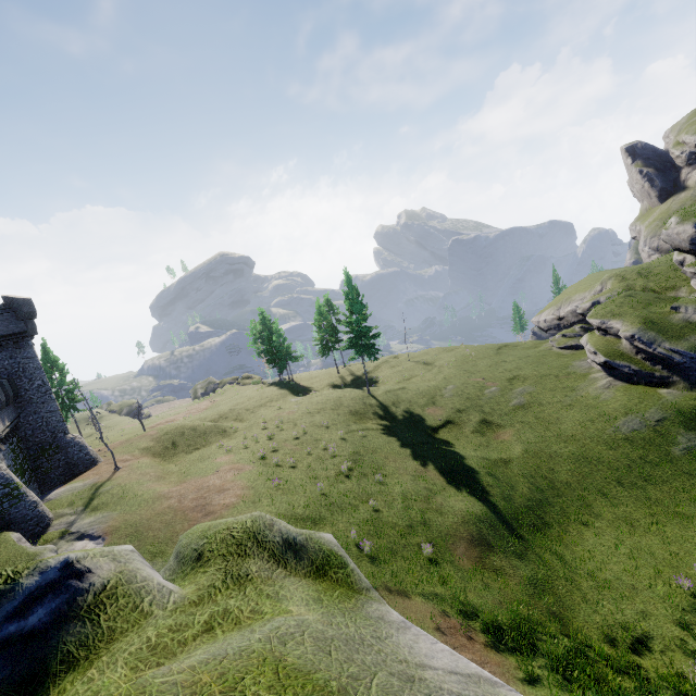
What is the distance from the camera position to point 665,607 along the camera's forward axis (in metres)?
15.3

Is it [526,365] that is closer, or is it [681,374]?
[681,374]

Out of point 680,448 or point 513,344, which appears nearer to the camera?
point 680,448

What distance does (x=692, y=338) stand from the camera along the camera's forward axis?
1077 inches

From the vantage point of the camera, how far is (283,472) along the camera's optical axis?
25.3 metres

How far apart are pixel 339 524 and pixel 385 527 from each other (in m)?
2.75

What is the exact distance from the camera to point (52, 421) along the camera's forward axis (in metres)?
30.5

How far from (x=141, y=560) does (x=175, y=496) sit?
24187 millimetres

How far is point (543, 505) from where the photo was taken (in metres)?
23.2

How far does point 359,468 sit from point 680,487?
2059cm

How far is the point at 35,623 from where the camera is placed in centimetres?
213

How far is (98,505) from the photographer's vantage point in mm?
23953

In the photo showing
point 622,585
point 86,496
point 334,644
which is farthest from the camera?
point 86,496

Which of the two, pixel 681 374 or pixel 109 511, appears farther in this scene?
pixel 681 374

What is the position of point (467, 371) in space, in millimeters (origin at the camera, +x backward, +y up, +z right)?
(-44375, -2981, 15185)

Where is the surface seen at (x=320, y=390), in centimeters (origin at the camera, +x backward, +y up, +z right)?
(-5303, -655, -423)

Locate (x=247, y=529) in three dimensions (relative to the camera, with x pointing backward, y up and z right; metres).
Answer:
(-3.53, -1.84, -1.02)

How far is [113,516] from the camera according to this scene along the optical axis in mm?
22422

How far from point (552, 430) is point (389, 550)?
19.1 m

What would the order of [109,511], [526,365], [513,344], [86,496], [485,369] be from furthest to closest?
[513,344]
[485,369]
[526,365]
[86,496]
[109,511]

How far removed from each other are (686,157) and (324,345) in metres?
59.8

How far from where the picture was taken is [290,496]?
21812 millimetres

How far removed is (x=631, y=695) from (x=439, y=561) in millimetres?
8012
